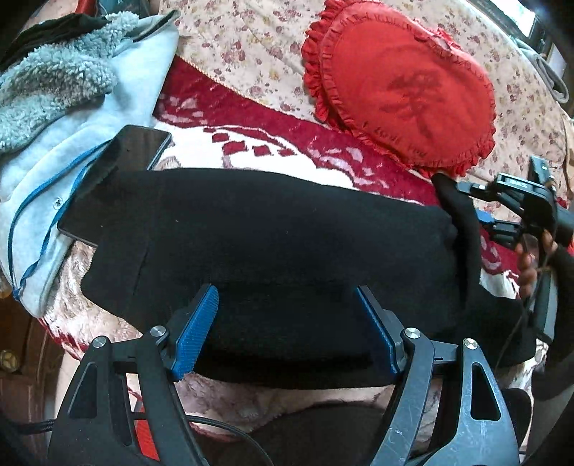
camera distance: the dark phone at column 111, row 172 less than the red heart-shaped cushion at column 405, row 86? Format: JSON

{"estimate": true}

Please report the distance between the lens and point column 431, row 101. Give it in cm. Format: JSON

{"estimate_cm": 26.6}

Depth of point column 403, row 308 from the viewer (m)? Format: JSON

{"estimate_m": 0.150}

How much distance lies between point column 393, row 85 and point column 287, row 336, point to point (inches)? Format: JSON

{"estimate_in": 15.2}

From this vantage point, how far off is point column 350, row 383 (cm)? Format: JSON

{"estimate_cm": 12.9}

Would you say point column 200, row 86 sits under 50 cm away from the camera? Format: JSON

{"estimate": true}

